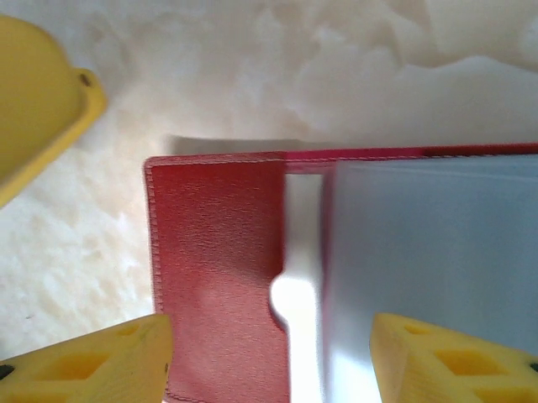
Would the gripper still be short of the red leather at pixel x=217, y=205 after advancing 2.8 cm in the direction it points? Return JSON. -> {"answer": true}
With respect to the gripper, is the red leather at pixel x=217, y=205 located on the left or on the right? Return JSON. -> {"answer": "left"}
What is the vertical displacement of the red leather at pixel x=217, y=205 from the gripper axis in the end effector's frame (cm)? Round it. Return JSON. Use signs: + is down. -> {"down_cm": -2}
